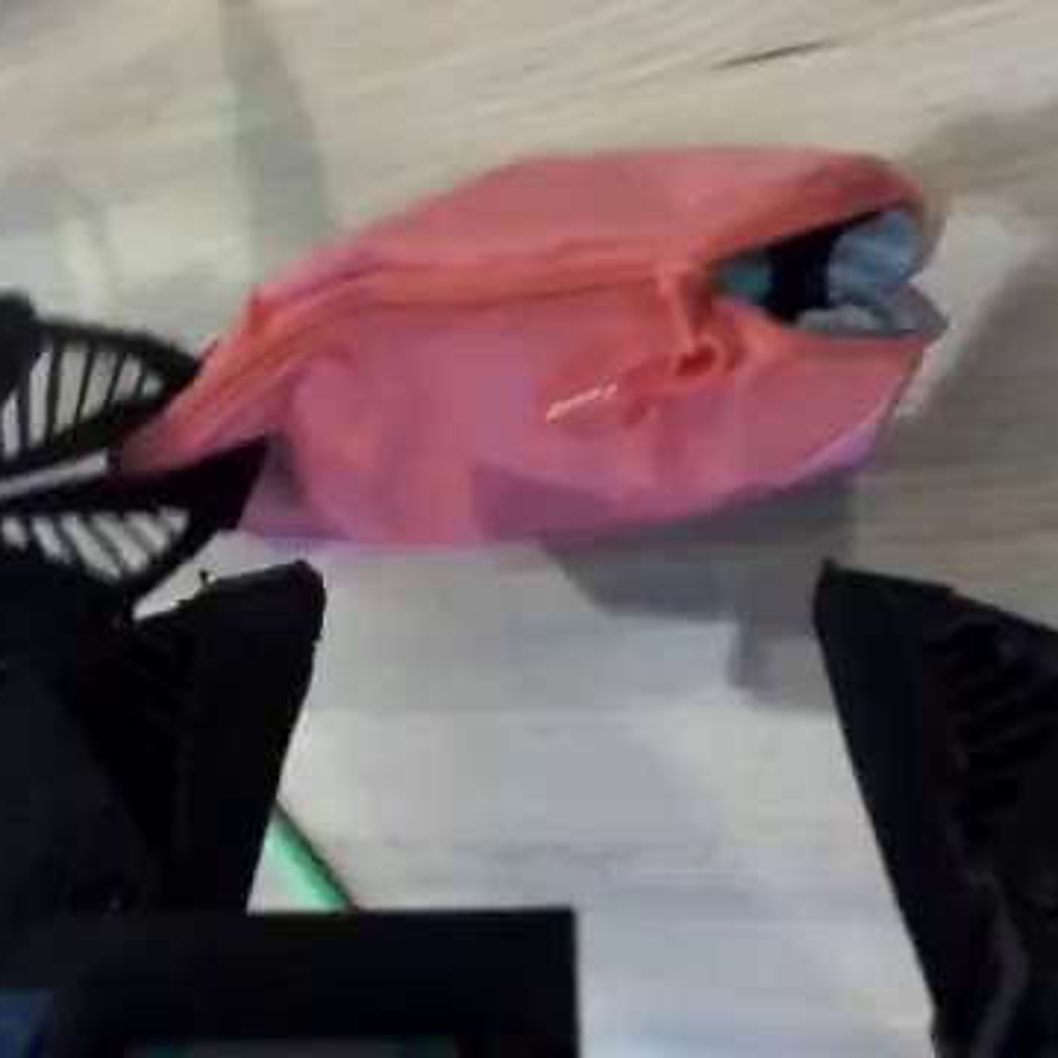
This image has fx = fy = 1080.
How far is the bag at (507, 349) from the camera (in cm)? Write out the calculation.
True size ~ 18.7 cm
Opposite edges: (197, 372), (942, 317)
Size in the image = sqrt((942 - 197)**2 + (372 - 317)**2) = 747 px
Depth = focal length * true size / size in the image = 1080 * 18.7 / 747 = 27.0 cm
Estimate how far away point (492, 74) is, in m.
0.318
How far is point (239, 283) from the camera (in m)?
0.363
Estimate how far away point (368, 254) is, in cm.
26.1
